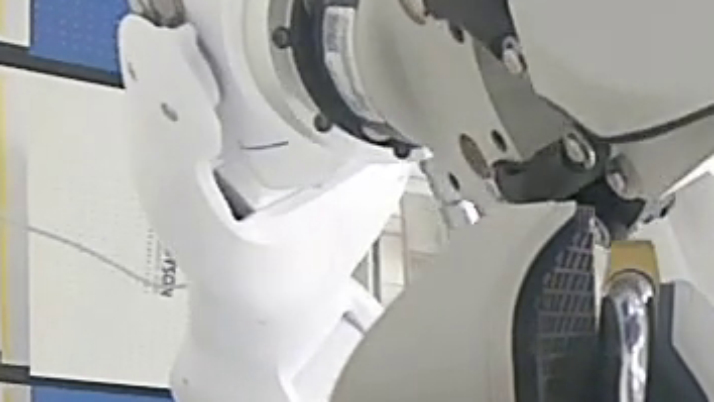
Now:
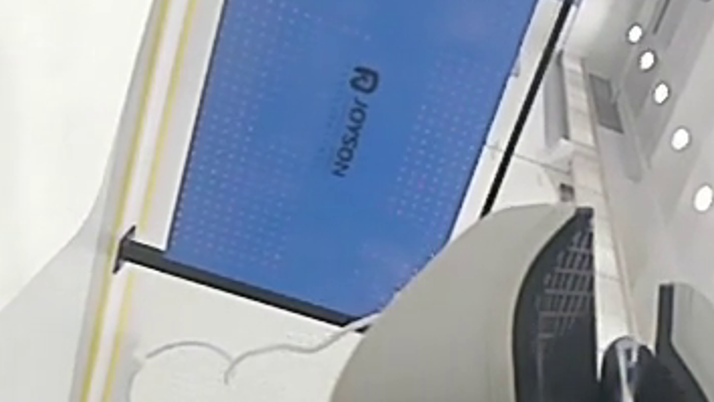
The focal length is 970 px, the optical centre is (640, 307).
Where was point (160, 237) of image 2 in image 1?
[21, 32]
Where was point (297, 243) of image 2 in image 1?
hidden
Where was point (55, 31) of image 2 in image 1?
out of view
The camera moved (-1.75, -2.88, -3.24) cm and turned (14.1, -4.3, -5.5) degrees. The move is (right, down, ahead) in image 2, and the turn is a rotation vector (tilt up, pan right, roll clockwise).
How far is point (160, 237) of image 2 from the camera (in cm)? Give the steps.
Same point in image 1: (21, 32)
Lens distortion: too large to triangulate
Depth: about 351.8 cm
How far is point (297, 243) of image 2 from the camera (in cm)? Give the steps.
Same point in image 1: hidden, so can't triangulate
Depth: about 356.5 cm
